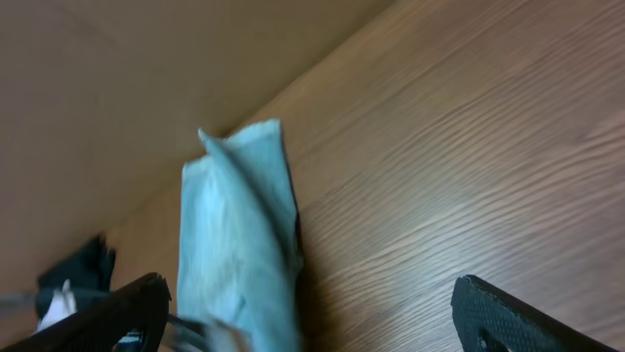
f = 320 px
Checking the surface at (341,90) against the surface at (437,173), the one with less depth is the surface at (437,173).
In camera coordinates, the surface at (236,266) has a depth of 54.3 centimeters.
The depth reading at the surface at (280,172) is 57.1 centimeters.
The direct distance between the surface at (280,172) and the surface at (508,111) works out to 35.9 centimeters.
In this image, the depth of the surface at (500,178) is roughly 39.1 centimeters.
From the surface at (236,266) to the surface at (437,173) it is 35.6 centimeters.
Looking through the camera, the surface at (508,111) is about 41.2 centimeters away.
